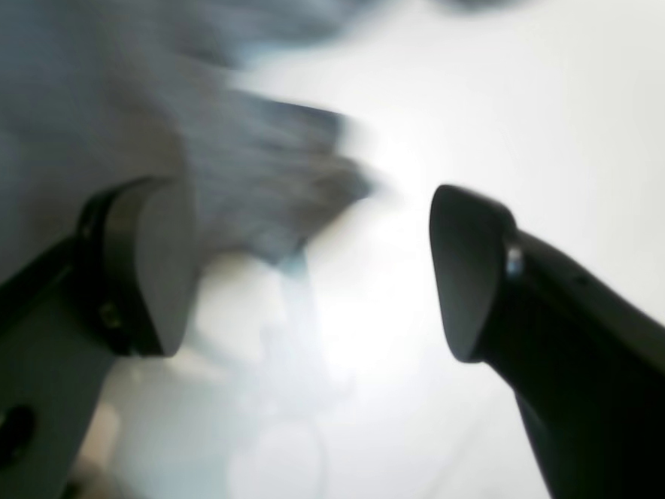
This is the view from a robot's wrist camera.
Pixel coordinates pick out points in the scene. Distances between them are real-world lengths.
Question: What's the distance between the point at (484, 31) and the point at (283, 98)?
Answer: 12 cm

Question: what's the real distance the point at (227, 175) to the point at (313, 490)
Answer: 19 cm

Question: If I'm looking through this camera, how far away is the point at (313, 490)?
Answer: 24 cm

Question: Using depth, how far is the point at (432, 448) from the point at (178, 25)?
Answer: 28 cm

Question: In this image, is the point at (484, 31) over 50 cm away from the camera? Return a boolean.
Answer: False

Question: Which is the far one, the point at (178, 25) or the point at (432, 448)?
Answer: The point at (432, 448)

